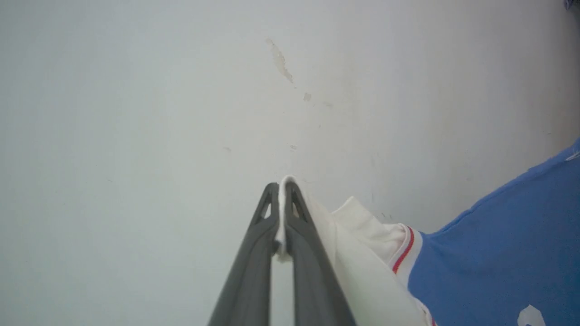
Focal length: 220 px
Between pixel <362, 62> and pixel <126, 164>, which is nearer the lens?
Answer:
Looks like pixel <126, 164>.
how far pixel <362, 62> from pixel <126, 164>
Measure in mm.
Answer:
roughly 497 millimeters
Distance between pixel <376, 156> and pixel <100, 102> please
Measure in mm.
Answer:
~535 millimeters
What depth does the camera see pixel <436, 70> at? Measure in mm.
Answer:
Estimated at 505 millimeters.
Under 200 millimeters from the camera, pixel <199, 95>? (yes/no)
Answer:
No.
